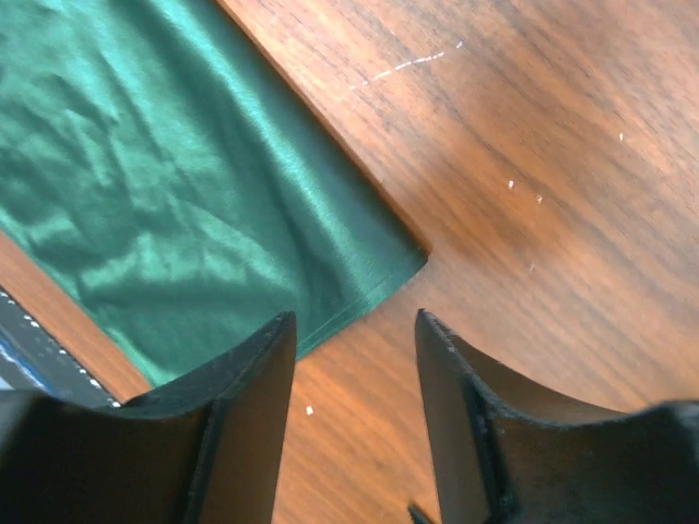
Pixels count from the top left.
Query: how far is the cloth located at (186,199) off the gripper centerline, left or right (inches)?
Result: Left by 3.5 inches
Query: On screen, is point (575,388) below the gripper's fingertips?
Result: Yes
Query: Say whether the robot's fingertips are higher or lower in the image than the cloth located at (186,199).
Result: Lower
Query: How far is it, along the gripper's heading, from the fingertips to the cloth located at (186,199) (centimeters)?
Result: 9.0 centimeters
